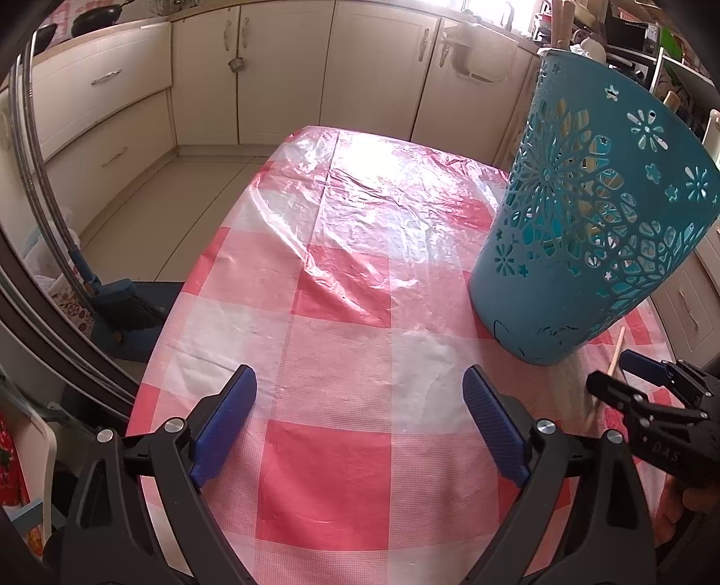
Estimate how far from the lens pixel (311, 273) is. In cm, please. 16.1 centimeters
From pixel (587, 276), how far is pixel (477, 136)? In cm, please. 106.7 centimeters
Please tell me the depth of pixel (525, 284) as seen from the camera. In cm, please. 12.3 centimeters
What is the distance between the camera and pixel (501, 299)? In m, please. 0.142 meters
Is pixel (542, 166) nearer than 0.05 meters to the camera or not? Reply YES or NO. NO
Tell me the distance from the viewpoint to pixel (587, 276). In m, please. 0.091 meters
